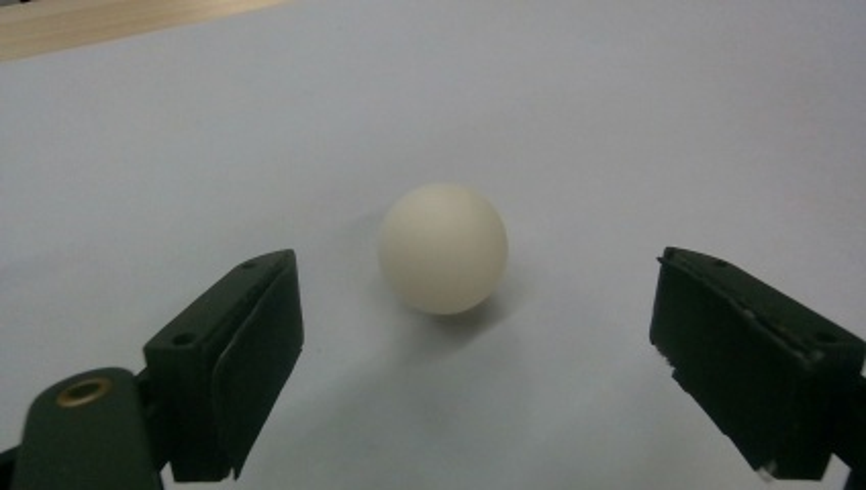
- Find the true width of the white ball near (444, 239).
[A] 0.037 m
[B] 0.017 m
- [A]
